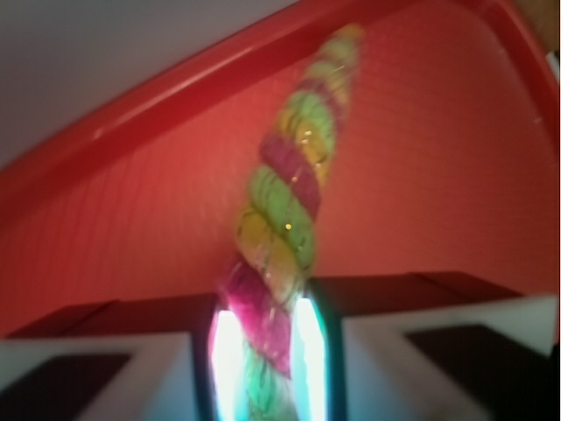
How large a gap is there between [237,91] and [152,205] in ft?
0.207

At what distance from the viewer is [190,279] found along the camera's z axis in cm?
12.8

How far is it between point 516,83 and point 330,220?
0.134 m

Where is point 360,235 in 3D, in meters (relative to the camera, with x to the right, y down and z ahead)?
(0.045, 0.010, 0.138)

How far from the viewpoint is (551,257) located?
0.153m

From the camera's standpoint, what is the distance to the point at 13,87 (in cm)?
11.3

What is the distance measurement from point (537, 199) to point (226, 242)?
0.571 ft

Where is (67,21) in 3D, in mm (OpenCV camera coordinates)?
(-87, -85, 115)

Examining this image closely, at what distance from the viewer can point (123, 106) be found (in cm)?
12.0

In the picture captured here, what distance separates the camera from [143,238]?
0.412 feet

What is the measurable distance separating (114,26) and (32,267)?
11.2cm

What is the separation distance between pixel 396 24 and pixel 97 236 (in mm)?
173

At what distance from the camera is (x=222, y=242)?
12.9 centimetres

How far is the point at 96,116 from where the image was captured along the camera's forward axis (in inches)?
4.68

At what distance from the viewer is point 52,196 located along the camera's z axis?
0.120 m

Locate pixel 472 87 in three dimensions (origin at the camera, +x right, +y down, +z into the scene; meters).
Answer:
(0.107, -0.067, 0.142)

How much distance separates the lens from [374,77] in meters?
0.135

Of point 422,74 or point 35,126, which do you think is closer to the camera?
point 35,126

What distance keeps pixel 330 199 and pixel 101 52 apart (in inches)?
4.70
